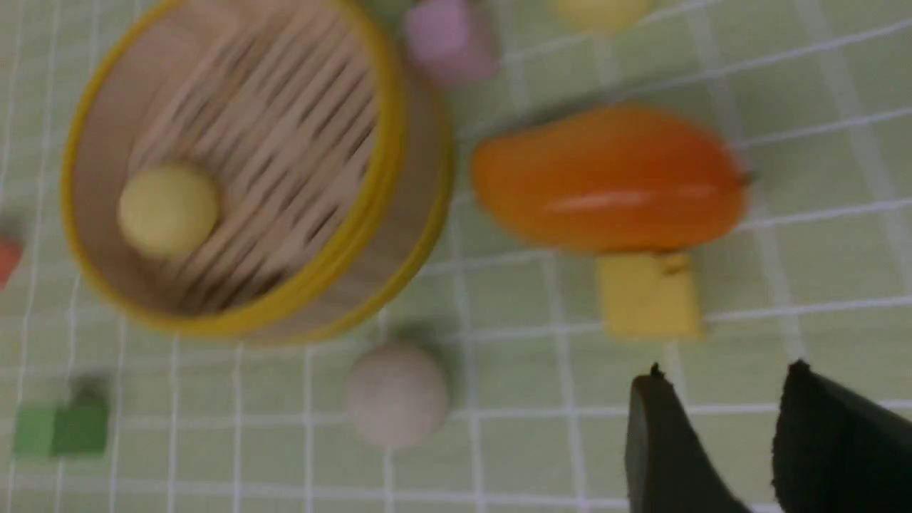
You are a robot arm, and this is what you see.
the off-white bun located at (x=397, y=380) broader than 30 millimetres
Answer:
yep
